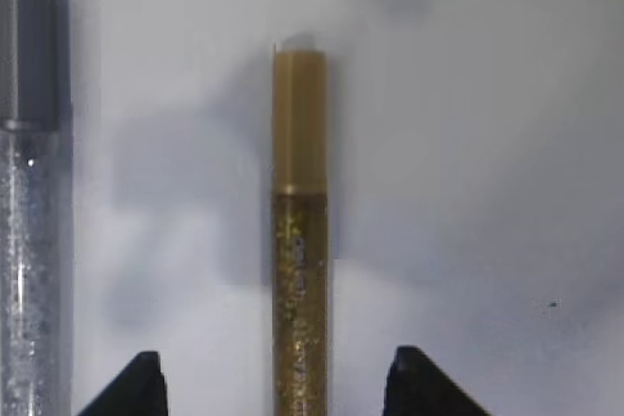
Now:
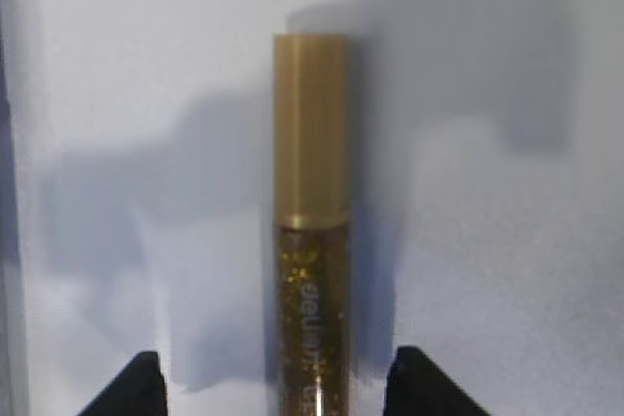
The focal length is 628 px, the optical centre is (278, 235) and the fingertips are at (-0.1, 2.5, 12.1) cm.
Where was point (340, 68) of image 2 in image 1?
[321, 77]
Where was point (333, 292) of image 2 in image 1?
[315, 244]
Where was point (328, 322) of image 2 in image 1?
[311, 268]
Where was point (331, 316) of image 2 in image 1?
[314, 263]
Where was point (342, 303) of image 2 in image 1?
[321, 254]
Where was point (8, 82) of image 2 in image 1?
[72, 89]
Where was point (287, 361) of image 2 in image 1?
[280, 300]
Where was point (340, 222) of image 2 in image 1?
[321, 191]
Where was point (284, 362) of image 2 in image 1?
[278, 298]
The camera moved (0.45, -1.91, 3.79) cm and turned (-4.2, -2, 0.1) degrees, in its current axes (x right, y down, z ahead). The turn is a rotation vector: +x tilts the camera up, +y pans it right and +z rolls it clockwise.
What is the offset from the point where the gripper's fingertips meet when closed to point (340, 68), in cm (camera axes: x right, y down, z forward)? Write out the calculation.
Match in image 1: (321, 77)
Lens distortion: small
Without the rotation = (321, 77) rotated by (4.2, 2, -0.1) degrees = (344, 26)
Disparity in y = 26 − 68 = -42 px
Pixels from centre = 26 − 235 = -209 px
Depth = (focal length × move down − pixels from centre × move ahead) ÷ disparity = (628 × (-1.91) − (-209) × 3.79) ÷ (-42) = (-1199.48 − (-792.11)) ÷ (-42) = -407.37 ÷ (-42) = 9.7 cm
Right of the camera = (x − centre x) × depth ÷ focal length = (340 − 278) × 9.7 ÷ 628 = 1.0 cm
Down from the camera = (y − centre y) × depth ÷ focal length = (68 − 235) × 9.7 ÷ 628 = -2.6 cm
From the fingertips = (right, down, depth) − fingertips = (1.0, -2.6, 9.7) − (-0.1, 2.5, 12.1) = (1.1, -5.1, -2.4) cm
If I closed now, would that point be between the fingertips? no
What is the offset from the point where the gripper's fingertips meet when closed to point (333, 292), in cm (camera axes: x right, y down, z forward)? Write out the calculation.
Match in image 1: (315, 244)
Lens distortion: small
Without the rotation = (315, 244) rotated by (4.2, 2, -0.1) degrees = (337, 198)
Disparity in y = 198 − 292 = -94 px
Pixels from centre = 198 − 235 = -37 px
Depth = (focal length × move down − pixels from centre × move ahead) ÷ disparity = (628 × (-1.91) − (-37) × 3.79) ÷ (-94) = (-1199.48 − (-140.23)) ÷ (-94) = -1059.25 ÷ (-94) = 11.3 cm
Right of the camera = (x − centre x) × depth ÷ focal length = (333 − 278) × 11.3 ÷ 628 = 1.0 cm
Down from the camera = (y − centre y) × depth ÷ focal length = (292 − 235) × 11.3 ÷ 628 = 1.0 cm
From the fingertips = (right, down, depth) − fingertips = (1.0, 1.0, 11.3) − (-0.1, 2.5, 12.1) = (1.1, -1.5, -0.8) cm
If I closed now, would that point be between the fingertips? maybe
